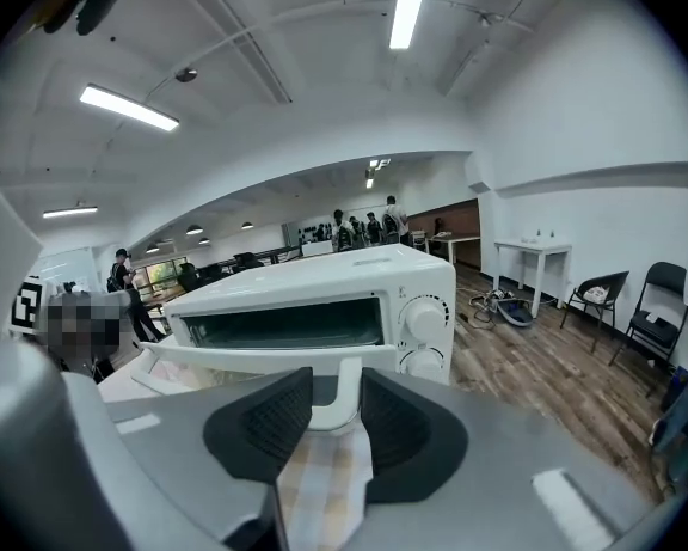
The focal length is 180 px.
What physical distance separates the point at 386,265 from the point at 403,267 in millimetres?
24

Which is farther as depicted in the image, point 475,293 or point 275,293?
point 475,293

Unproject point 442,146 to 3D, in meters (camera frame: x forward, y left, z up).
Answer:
(2.227, -1.510, 1.981)

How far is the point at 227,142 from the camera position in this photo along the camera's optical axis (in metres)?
2.376

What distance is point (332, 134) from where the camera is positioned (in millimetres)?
2321

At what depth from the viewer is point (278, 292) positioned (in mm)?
188

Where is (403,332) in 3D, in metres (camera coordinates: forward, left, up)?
(0.186, -0.065, -0.062)

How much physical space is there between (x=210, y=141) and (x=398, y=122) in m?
3.229

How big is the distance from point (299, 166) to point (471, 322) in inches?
122.23

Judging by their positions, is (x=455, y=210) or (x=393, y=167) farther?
(x=393, y=167)

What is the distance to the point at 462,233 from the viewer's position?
3.468m

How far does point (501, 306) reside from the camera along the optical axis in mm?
1644

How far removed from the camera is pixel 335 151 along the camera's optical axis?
239.1 centimetres

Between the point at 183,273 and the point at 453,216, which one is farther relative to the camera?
the point at 453,216

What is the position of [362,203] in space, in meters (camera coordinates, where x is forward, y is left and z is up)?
(4.883, -0.526, 2.028)

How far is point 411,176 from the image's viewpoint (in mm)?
4620

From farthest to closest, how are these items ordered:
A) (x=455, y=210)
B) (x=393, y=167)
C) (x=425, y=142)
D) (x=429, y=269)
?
(x=393, y=167)
(x=455, y=210)
(x=425, y=142)
(x=429, y=269)

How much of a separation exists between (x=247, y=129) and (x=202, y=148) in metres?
1.013

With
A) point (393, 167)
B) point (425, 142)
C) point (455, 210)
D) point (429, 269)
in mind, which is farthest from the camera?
point (393, 167)

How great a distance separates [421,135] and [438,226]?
2817mm

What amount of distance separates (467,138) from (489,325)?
279.6 cm

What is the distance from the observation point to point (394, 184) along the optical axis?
4.701 meters

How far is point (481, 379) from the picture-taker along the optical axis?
100.7 cm
